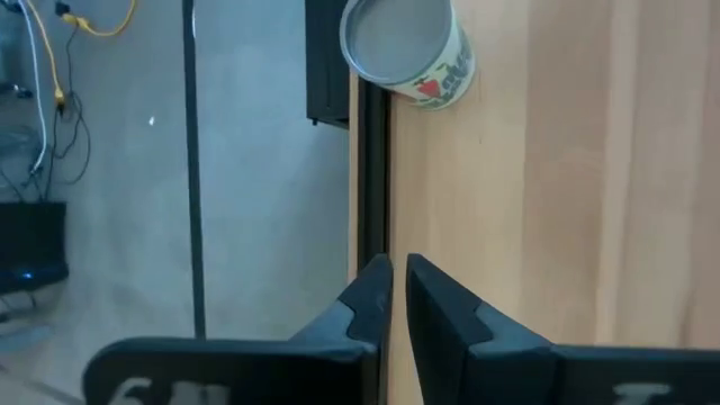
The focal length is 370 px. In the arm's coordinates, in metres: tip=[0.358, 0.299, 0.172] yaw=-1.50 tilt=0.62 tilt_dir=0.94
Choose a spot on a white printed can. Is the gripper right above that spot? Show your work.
White printed can: pixel (435, 88)
Where the gripper would land: (493, 239)
Offset right in the picture ≈ -0.022 m
Offset up in the picture ≈ 0.096 m
Picture right, in the arm's axes = (cos(yaw), sin(yaw)) = (cos(-1.50), sin(-1.50)) = (0.071, -0.997)
Picture up, in the arm's axes = (-sin(yaw), cos(yaw)) = (0.997, 0.071)
Move = offset right · picture right + offset up · picture up = -0.022 · (0.071, -0.997) + 0.096 · (0.997, 0.071) = (0.094, 0.029) m
New position = tip + move = (0.358, 0.299) + (0.094, 0.029) = (0.452, 0.328) m
Distance to move = √(0.094² + 0.029²) = 0.098 m
Lined up (within 0.02 m)? 0.098 ≥ 0.02, so no
